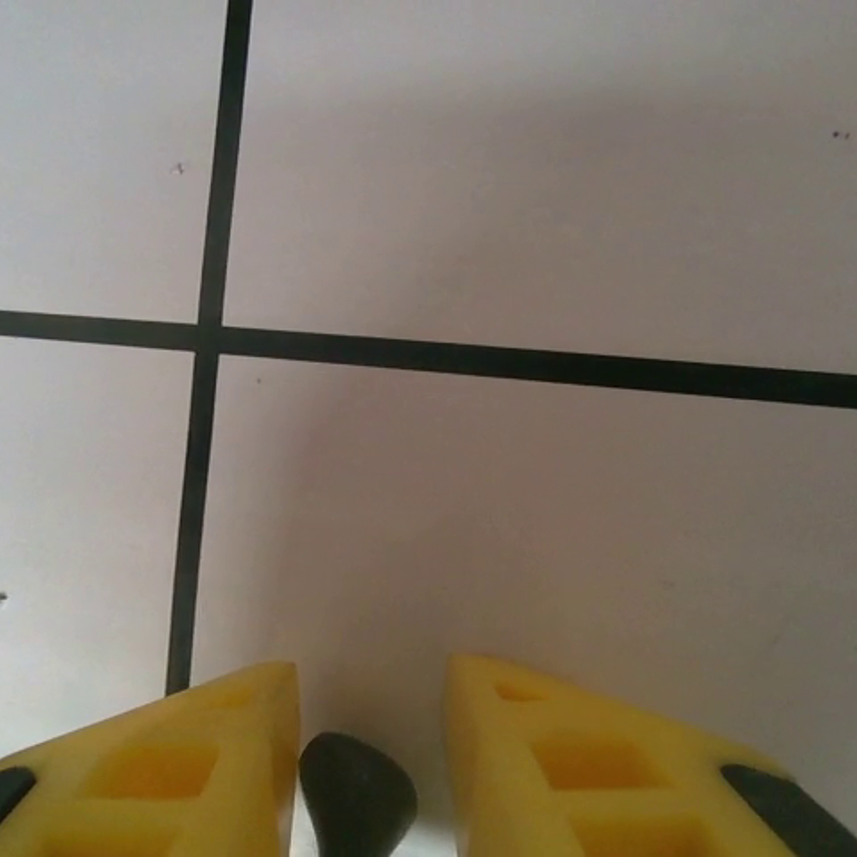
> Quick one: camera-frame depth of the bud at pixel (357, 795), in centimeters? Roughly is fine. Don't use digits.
Nine centimetres.
